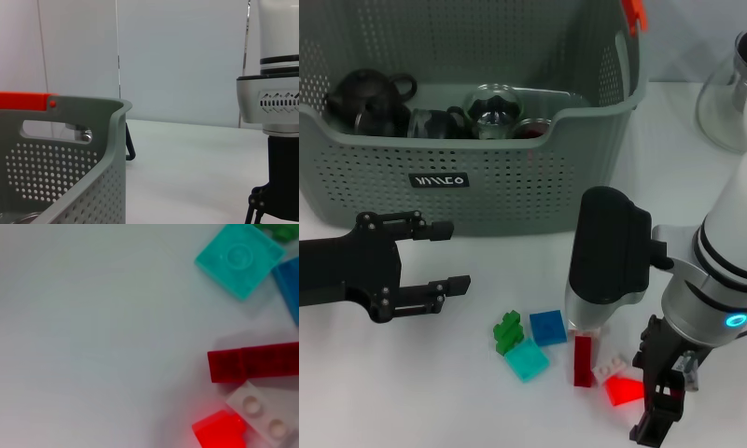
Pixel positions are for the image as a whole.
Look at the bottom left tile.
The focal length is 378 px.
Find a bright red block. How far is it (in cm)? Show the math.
Pixel: (220, 431)
Edges: (192, 428), (246, 428)
Apparent span = 246 - 192 = 54 px
True span ≈ 2.5 cm
Distance = focal length · true span / apparent span = 378 · 2.5 / 54 = 17.5 cm
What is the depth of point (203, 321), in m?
0.198
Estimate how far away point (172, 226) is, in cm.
20.5
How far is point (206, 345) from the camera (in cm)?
19.7
